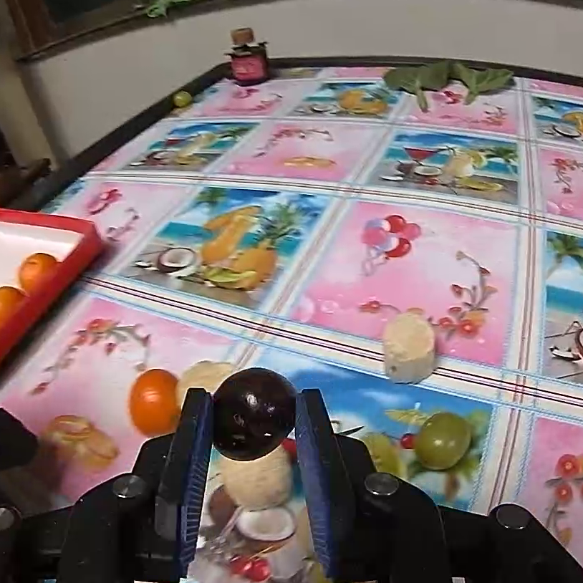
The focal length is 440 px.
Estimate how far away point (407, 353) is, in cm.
19.5
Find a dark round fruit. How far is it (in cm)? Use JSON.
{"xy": [256, 398], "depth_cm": 12.6}
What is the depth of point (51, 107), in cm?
192.7
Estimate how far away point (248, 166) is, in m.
0.413
